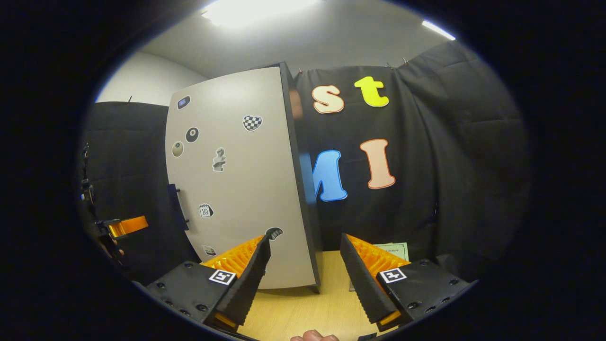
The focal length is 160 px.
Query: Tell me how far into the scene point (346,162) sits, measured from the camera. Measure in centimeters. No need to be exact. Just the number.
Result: 76
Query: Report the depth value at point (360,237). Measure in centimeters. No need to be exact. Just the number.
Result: 76
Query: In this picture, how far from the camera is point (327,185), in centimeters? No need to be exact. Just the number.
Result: 75
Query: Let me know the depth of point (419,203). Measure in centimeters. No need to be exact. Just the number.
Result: 65
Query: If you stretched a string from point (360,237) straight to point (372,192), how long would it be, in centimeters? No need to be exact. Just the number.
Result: 30
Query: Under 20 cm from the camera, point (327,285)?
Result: No
